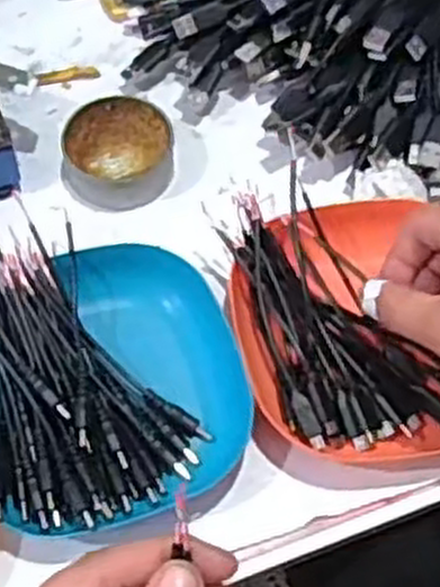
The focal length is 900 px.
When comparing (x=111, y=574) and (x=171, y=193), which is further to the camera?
(x=171, y=193)

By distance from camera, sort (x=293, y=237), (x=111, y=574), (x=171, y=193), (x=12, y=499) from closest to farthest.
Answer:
(x=111, y=574), (x=12, y=499), (x=293, y=237), (x=171, y=193)

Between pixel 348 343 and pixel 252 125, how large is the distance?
0.164 meters

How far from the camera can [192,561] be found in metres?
0.284

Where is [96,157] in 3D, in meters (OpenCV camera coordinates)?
(-0.074, -0.081, 0.527)

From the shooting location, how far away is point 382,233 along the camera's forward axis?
481 mm

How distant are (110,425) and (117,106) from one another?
19.6 cm

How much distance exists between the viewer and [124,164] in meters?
0.528

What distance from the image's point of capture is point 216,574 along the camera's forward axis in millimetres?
284

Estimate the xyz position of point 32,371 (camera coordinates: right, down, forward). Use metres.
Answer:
(-0.091, 0.038, 0.434)

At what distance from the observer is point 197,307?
0.457 metres

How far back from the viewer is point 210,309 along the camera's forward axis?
454 millimetres

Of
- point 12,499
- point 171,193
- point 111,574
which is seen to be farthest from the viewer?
point 171,193

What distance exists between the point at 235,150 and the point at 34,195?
12.3 cm

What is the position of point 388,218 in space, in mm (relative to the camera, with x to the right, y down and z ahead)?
(89, -40, 480)

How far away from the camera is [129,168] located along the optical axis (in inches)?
20.82

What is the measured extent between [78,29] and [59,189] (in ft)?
0.424

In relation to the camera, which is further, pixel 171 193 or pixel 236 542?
pixel 171 193

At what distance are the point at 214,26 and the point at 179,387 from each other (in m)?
0.224

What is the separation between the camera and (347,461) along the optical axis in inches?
17.24

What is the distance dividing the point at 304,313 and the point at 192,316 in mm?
56

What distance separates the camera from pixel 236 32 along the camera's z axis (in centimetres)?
52.7
